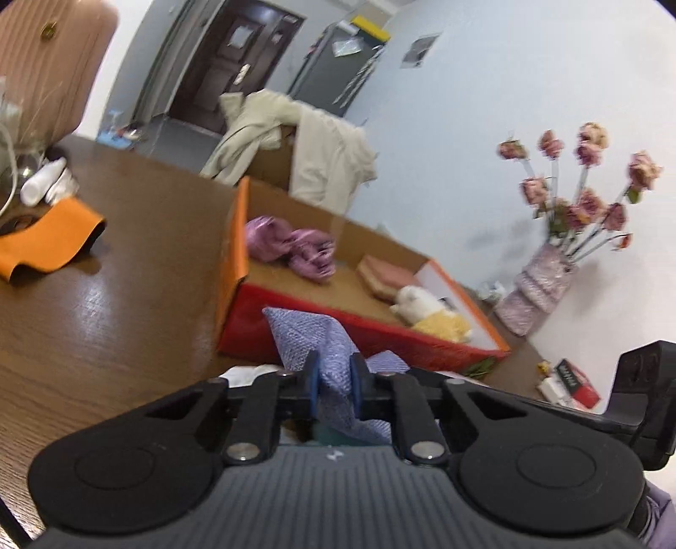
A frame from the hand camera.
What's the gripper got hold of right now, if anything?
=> a lavender cloth
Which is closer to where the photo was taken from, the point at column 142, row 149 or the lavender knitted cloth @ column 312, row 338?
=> The lavender knitted cloth @ column 312, row 338.
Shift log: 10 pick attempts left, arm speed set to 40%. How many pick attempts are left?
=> 10 pick attempts
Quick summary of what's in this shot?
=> A black gripper holds a lavender cloth over a dark wooden table, with an open red and orange box of soft items behind it and a vase of pinkish flowers to the right.
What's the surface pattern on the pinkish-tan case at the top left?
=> It has vertical ridges running along it.
